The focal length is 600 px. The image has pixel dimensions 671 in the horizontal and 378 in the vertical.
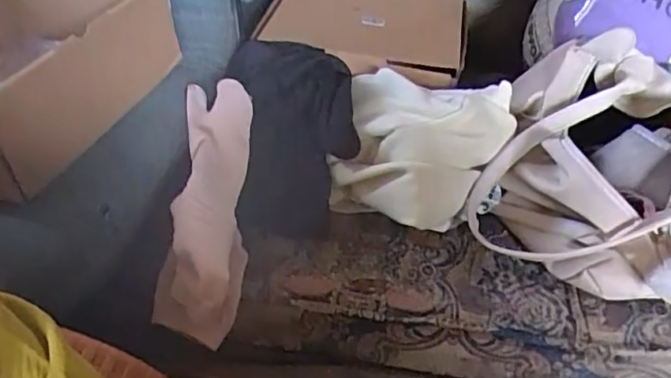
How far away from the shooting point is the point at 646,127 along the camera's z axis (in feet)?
2.105

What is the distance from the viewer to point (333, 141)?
655 mm

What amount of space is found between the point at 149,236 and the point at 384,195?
0.231 meters

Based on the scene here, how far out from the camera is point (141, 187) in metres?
0.576

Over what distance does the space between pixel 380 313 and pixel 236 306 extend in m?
0.143

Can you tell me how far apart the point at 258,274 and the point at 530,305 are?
10.66 inches

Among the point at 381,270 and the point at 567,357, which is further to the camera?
the point at 381,270

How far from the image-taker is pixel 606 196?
1.833 ft

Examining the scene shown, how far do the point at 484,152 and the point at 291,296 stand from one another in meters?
0.245

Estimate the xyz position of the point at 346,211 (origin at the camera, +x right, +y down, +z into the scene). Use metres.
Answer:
(0.013, 0.025, 0.674)

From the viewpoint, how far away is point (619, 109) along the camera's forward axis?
66.4 cm

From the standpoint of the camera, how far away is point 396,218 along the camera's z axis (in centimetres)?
59.6

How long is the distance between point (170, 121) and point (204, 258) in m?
0.165

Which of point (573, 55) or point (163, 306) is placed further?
point (573, 55)

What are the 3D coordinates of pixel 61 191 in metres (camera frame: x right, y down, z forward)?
(-0.241, 0.002, 0.528)

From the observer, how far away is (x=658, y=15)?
0.674 meters

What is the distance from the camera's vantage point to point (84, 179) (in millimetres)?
551

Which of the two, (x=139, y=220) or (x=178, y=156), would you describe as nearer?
(x=139, y=220)

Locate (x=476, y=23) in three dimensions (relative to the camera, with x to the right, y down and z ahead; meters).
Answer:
(0.240, -0.282, 1.024)

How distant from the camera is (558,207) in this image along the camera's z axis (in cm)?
63.0

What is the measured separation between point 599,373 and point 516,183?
20.1cm
